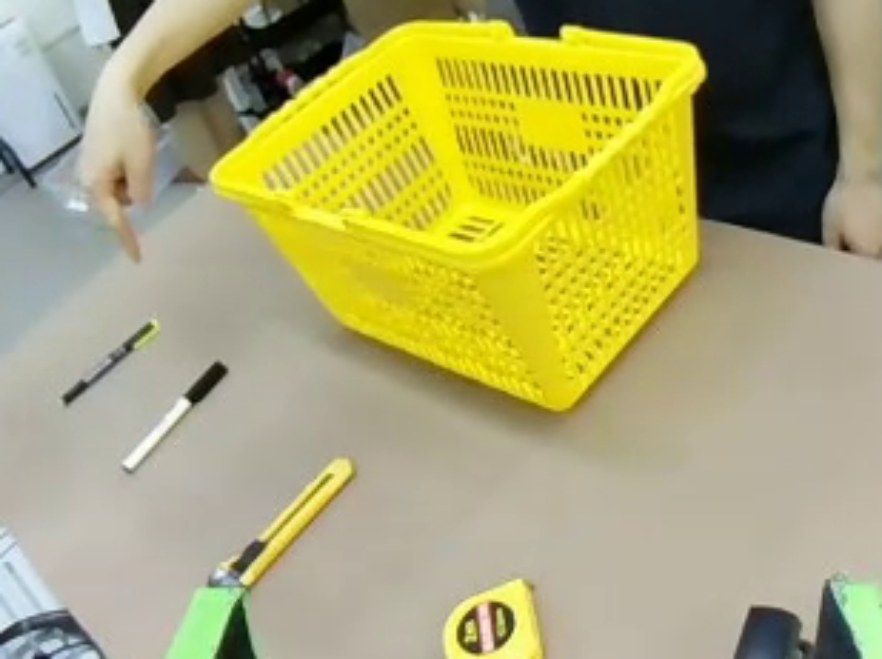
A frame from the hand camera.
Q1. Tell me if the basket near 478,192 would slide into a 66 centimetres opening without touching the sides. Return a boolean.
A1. true

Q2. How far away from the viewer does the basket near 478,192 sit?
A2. It's roughly 0.997 metres from the lens.

